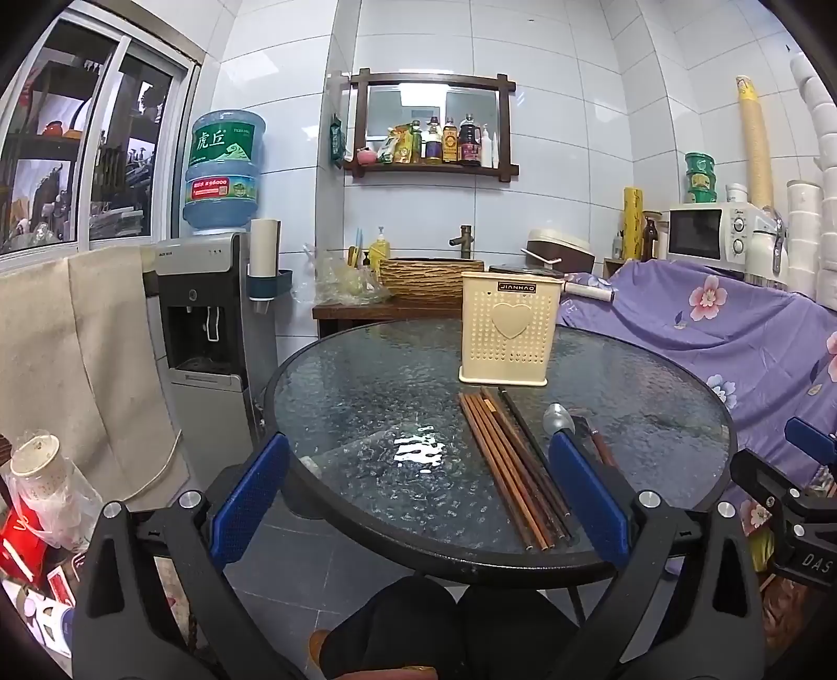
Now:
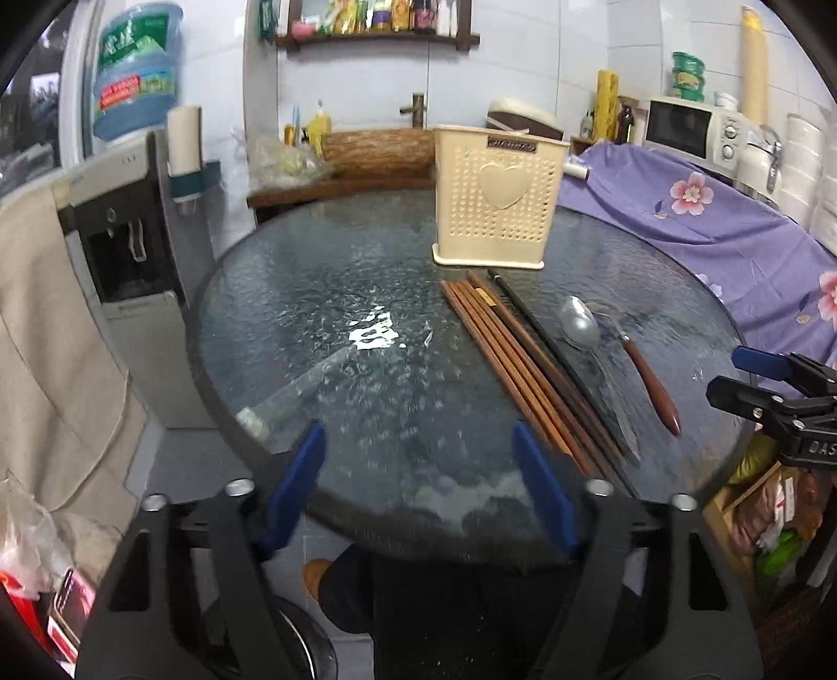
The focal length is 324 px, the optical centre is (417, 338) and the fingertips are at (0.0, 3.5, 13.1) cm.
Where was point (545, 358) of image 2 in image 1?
[526, 451]
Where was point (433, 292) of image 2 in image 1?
[452, 401]
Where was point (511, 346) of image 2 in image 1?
[501, 441]
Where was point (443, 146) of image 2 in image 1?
[466, 289]
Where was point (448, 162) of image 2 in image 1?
[469, 303]
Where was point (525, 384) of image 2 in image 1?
[506, 469]
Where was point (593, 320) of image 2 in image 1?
[571, 421]
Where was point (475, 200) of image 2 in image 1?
[489, 332]
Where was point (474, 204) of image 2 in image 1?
[489, 335]
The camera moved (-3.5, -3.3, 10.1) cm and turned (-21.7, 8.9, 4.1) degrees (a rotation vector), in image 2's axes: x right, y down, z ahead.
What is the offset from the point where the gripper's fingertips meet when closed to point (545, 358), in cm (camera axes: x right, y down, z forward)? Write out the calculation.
Same point in image 1: (526, 451)
Lens distortion: small
Corrected for the turn = (526, 451) rotated by (21.7, -8.9, -4.1) degrees = (471, 317)
Disparity in x = 471 − 545 = -74 px
Pixels from centre = 471 − 417 = 54 px
Depth = (focal length × move right − pixels from centre × move ahead) ÷ disparity = (324 × (-3.5) − 54 × 10.1) ÷ (-74) = (-1134 − 545.4) ÷ (-74) = -1679.4 ÷ (-74) = 22.7 cm
Right of the camera ≈ 9.5 cm
Down from the camera ≈ 1.5 cm
From the fingertips = (right, down, depth) − fingertips = (9.5, 1.5, 22.7) − (0.0, 3.5, 13.1) = (9.5, -2.0, 9.6) cm
Between the fingers? no
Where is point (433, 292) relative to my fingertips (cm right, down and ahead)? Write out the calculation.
Same point in image 1: (452, 401)
Lens distortion: small
Corrected for the turn = (452, 401) rotated by (21.7, -8.9, -4.1) degrees = (401, 276)
Disparity in x = 401 − 433 = -32 px
Pixels from centre = 401 − 417 = -16 px
Depth = (focal length × move right − pixels from centre × move ahead) ÷ disparity = (324 × (-3.5) − (-16) × 10.1) ÷ (-32) = (-1134 − (-161.6)) ÷ (-32) = -972.4 ÷ (-32) = 30.4 cm
Right of the camera = (x − centre x) × depth ÷ focal length = (433 − 417) × 30.4 ÷ 324 = 1.5 cm
Down from the camera = (y − centre y) × depth ÷ focal length = (292 − 338) × 30.4 ÷ 324 = -4.3 cm
From the fingertips = (right, down, depth) − fingertips = (1.5, -4.3, 30.4) − (0.0, 3.5, 13.1) = (1.5, -7.8, 17.3) cm
Between the fingers? no
